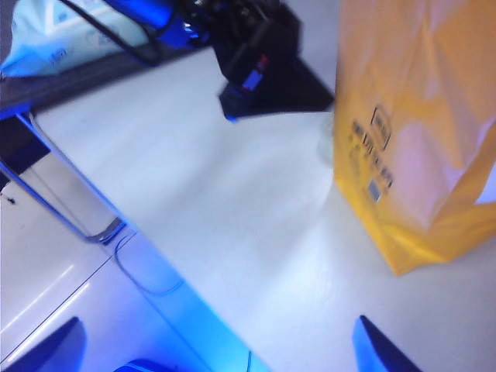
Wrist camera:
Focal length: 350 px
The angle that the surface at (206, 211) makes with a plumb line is 90°.
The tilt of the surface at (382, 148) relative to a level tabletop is 86°.
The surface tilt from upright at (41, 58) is 5°.
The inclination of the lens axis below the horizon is 58°.
